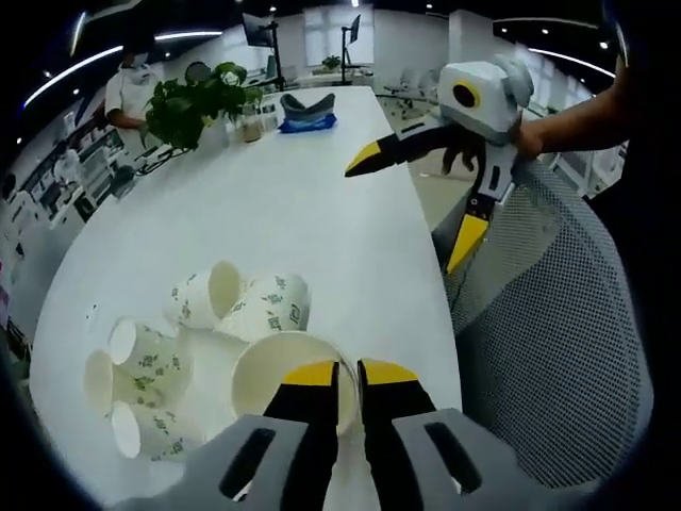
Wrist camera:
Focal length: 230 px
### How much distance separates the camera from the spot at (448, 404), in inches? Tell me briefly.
In camera coordinates, the spot at (448, 404) has a depth of 6.4in.

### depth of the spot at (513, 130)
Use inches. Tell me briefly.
The distance from the camera to the spot at (513, 130) is 5.3in.

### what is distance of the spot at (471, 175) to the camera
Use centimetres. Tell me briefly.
The estimated depth of the spot at (471, 175) from the camera is 198.4cm.

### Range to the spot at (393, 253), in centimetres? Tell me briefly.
Measured from the camera, the spot at (393, 253) is 28.5cm away.

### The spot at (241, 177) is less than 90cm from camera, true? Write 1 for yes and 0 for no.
1

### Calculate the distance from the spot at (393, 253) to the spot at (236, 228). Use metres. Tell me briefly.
A string stretched from the spot at (393, 253) to the spot at (236, 228) would measure 0.242m.

